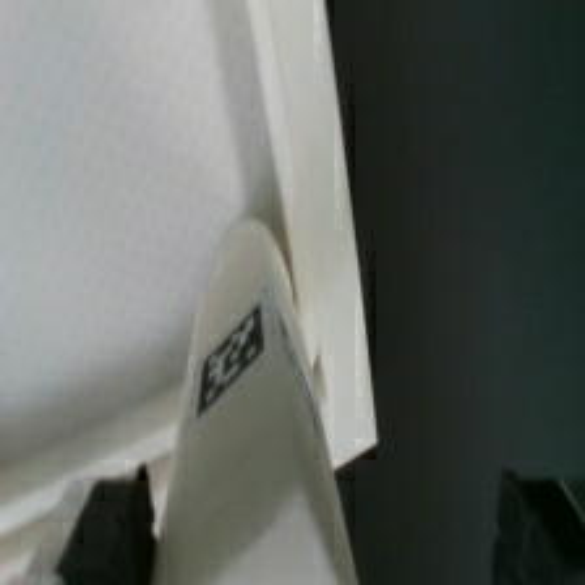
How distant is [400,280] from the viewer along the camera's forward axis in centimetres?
21.3

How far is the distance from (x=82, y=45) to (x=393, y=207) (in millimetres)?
145

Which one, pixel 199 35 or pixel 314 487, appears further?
pixel 199 35

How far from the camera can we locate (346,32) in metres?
0.188

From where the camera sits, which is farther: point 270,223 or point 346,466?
point 346,466

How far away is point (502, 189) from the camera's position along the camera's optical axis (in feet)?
0.701

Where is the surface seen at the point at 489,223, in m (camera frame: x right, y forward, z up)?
(0.100, 0.216, 0.019)

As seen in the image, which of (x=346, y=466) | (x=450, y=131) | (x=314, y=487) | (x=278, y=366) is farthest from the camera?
(x=346, y=466)

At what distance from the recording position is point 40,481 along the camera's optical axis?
0.616ft

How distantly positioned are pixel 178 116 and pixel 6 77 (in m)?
0.069

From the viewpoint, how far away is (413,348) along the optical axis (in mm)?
220

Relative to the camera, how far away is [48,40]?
170 millimetres

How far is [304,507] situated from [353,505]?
17.4 centimetres

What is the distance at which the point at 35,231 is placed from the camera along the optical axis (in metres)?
0.180

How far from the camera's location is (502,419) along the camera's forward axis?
23.7 cm

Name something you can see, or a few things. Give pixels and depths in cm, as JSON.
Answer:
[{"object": "leg", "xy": [249, 419], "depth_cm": 8.7}]

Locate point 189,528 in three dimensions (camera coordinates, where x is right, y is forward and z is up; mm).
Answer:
(-20, 77, -25)

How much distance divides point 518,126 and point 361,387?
0.365 ft
